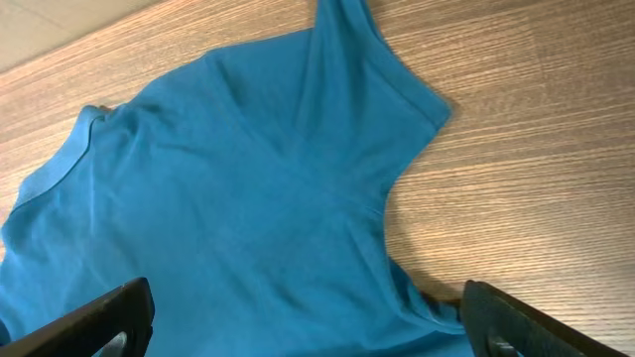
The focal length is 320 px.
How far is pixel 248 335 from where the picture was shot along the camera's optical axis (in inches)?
11.87

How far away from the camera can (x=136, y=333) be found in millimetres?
85

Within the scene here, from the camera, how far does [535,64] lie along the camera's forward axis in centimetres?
24.4

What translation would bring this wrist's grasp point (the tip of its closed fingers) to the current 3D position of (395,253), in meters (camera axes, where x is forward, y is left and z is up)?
(0.173, -0.068, -0.028)

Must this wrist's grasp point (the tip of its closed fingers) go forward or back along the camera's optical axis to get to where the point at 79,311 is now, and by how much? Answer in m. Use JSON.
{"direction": "back", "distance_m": 0.025}

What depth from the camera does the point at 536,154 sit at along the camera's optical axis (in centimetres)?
24.0

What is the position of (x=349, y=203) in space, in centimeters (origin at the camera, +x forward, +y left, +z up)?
(28.0, -3.1, -2.3)

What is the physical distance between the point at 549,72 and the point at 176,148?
339 millimetres

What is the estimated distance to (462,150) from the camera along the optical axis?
0.256 m

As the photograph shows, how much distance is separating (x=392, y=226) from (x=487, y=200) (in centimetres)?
7.6

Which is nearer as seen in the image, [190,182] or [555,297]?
[555,297]

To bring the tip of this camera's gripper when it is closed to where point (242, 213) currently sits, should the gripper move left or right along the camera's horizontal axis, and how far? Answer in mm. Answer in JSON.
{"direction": "left", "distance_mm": 69}

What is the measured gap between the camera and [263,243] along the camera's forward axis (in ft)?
0.991

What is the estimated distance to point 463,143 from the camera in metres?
0.256

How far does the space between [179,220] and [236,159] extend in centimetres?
9.1

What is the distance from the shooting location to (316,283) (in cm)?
28.5

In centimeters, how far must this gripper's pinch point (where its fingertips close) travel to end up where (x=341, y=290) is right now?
19.5

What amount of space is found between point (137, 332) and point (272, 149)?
0.229m

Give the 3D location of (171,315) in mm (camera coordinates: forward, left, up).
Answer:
(329, 147, -142)

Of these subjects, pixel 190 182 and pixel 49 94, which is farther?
pixel 49 94

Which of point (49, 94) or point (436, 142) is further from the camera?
point (49, 94)

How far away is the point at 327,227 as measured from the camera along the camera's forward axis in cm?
28.5

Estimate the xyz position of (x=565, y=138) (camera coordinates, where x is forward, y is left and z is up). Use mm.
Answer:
(235, -185, 29)

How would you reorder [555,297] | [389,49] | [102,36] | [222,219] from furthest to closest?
1. [102,36]
2. [222,219]
3. [389,49]
4. [555,297]

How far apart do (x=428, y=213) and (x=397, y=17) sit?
17.0 centimetres

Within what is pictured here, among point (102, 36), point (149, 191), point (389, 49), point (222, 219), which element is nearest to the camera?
point (389, 49)

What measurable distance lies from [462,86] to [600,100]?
9.3 cm
